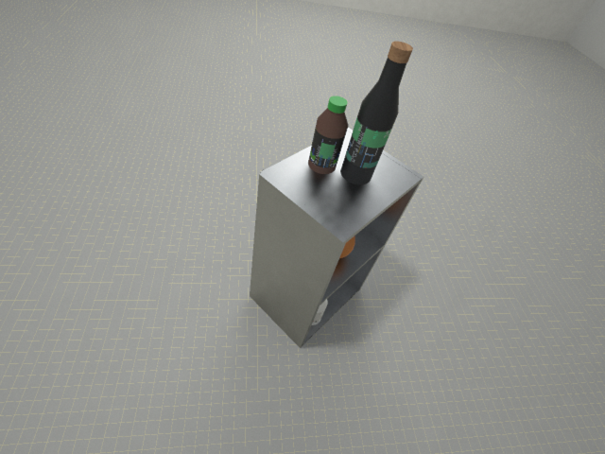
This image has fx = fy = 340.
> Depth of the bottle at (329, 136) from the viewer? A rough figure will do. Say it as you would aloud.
fifty-six centimetres
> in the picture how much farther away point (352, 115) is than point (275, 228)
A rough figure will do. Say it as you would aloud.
ninety-seven centimetres
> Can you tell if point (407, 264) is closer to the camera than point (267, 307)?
no
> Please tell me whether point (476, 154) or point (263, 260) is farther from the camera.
point (476, 154)
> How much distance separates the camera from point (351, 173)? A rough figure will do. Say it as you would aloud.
sixty centimetres
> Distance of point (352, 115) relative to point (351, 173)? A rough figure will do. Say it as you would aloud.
one hundred twelve centimetres
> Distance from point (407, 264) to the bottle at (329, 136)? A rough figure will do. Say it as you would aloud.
sixty-six centimetres
